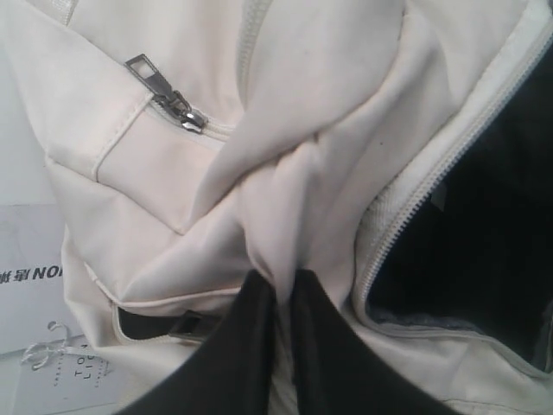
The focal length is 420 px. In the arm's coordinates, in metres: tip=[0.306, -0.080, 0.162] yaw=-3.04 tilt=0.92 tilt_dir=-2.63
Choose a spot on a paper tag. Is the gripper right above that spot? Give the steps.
Paper tag: pixel (34, 286)
Where the gripper would land: (138, 266)
Offset right in the image ≈ -0.006 m
Offset up in the image ≈ -0.020 m
Image right, in the arm's axes = (cos(yaw), sin(yaw)) = (cos(-3.04), sin(-3.04)) = (-0.995, -0.101)
Image up, in the arm's axes = (-sin(yaw), cos(yaw)) = (0.101, -0.995)
Move = offset right * image right + offset up * image up = -0.006 * (-0.995, -0.101) + (-0.020) * (0.101, -0.995) = (0.004, 0.021) m
New position = tip + move = (0.306, -0.080) + (0.004, 0.021) = (0.310, -0.059) m
Distance to move = sqrt(0.004^2 + 0.021^2) = 0.021 m
Lined up (within 0.02 m)? 0.021 >= 0.02, so no
